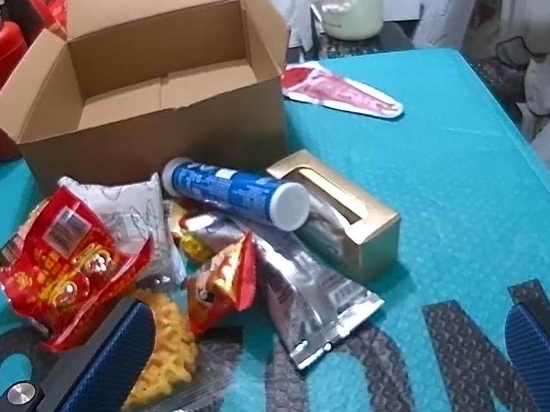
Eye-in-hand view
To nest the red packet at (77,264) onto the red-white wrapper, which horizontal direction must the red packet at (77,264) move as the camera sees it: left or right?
Right.
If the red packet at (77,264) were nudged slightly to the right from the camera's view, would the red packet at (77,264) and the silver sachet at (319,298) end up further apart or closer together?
Closer together.
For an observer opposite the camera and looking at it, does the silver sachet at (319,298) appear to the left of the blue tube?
Yes.
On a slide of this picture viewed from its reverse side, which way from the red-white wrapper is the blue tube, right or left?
Right.
